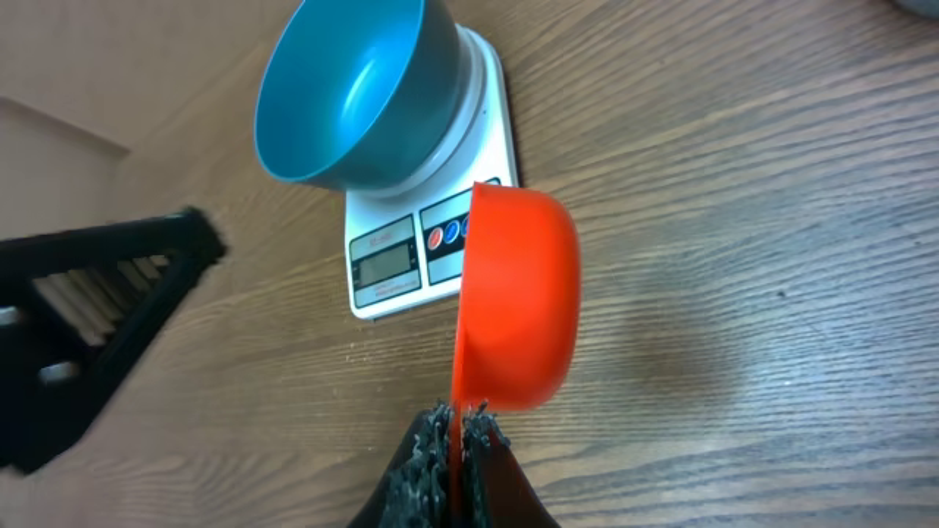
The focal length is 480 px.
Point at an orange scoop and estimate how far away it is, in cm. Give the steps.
Position in the image: (520, 291)
Edge pixels: (458, 325), (574, 336)
Size in pixels = sqrt((574 - 458)^2 + (336 - 325)^2) = 117 px
Physical size ≈ 2.7 cm
Depth = focal length * physical size / size in pixels = 480 * 2.7 / 117 = 11.1 cm
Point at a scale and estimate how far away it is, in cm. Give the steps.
Position in the image: (405, 220)
Edge pixels: (360, 317), (501, 67)
Size in pixels = sqrt((501 - 360)^2 + (317 - 67)^2) = 287 px
Physical size ≈ 20.7 cm
Depth = focal length * physical size / size in pixels = 480 * 20.7 / 287 = 34.6 cm
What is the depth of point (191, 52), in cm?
66.7
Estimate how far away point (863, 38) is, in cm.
22.2
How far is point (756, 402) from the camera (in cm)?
21.0
